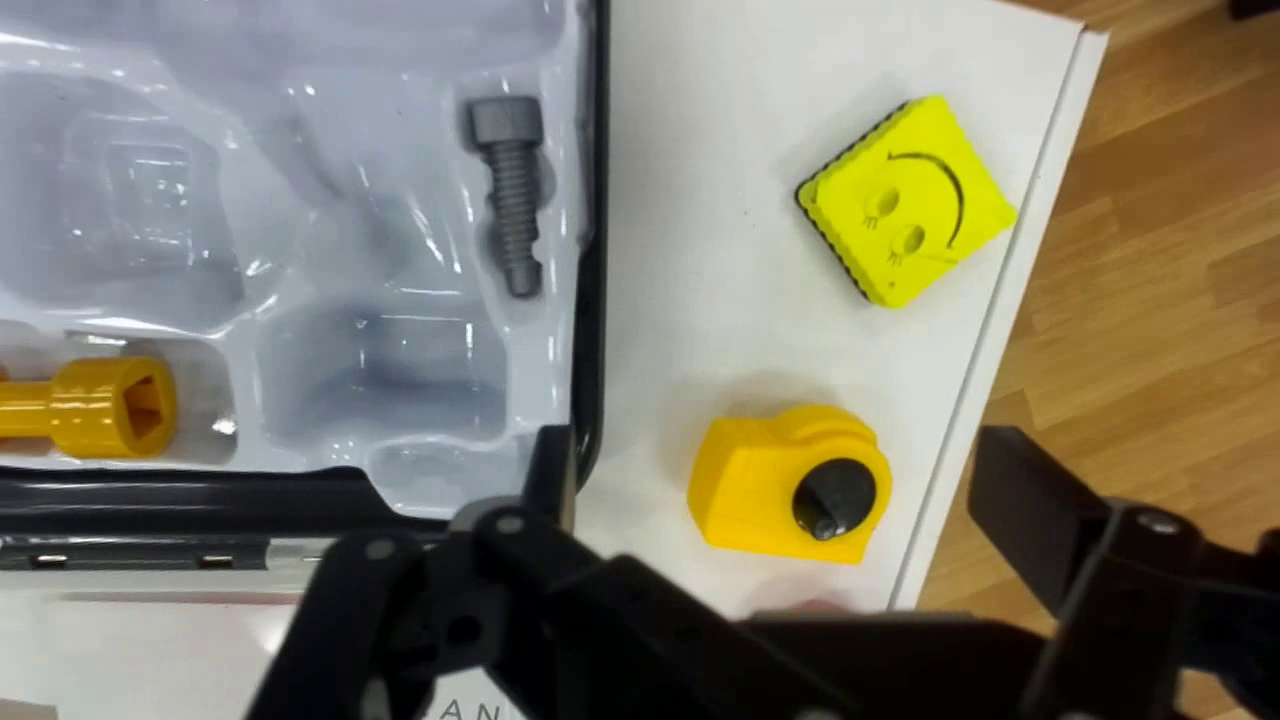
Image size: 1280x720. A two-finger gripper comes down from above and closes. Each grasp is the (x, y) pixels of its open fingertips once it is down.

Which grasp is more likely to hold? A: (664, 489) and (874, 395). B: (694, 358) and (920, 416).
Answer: A

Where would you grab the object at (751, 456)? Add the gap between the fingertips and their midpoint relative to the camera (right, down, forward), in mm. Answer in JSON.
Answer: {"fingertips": [[750, 567], [805, 352]], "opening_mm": 85, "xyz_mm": [50, 37, 269]}

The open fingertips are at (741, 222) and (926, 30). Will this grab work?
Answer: No

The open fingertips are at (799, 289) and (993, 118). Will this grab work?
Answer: Yes

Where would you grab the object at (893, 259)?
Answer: [[806, 271], [982, 136]]

